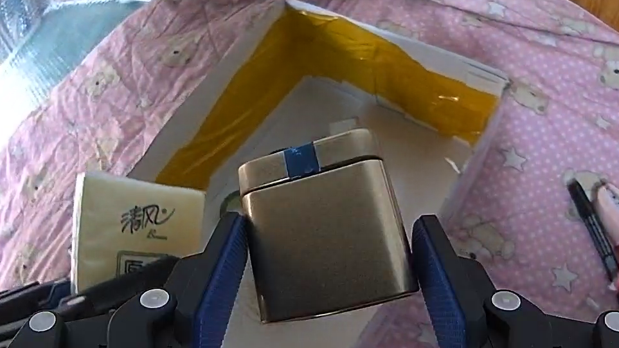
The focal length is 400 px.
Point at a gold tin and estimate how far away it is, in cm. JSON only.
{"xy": [329, 237], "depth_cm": 10.7}
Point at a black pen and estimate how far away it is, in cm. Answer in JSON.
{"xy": [599, 237], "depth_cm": 28.8}
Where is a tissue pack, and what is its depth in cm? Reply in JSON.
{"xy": [131, 227], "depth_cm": 12.6}
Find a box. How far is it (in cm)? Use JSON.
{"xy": [486, 144], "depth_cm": 27.1}
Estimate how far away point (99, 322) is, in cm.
6.9
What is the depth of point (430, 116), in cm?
37.9
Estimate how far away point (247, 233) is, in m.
0.12
